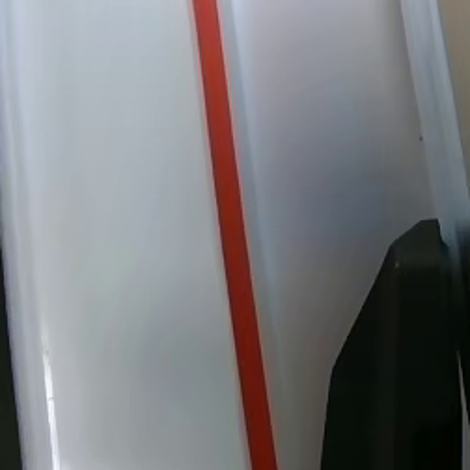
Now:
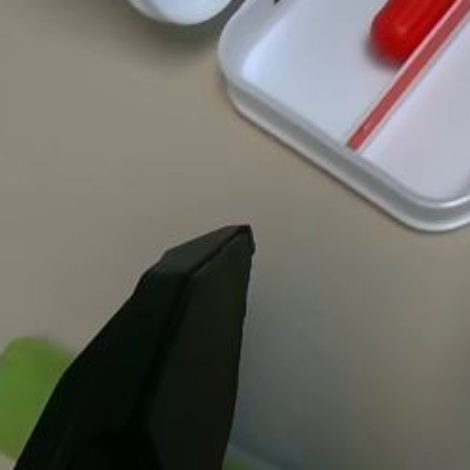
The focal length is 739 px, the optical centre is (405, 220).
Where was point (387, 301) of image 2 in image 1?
out of view
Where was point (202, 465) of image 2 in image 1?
on the gripper
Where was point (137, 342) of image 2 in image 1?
on the gripper
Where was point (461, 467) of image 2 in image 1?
out of view
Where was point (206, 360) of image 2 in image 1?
on the gripper
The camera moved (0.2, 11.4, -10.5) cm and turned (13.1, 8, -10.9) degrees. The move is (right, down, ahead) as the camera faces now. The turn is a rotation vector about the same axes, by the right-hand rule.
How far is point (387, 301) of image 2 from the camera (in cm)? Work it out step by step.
Same point in image 1: out of view, so can't triangulate
Estimated depth ≈ 18.6 cm
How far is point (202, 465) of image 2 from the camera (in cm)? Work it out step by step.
Same point in image 1: it moves with the camera, so can't triangulate
Estimated depth ≈ 9.4 cm
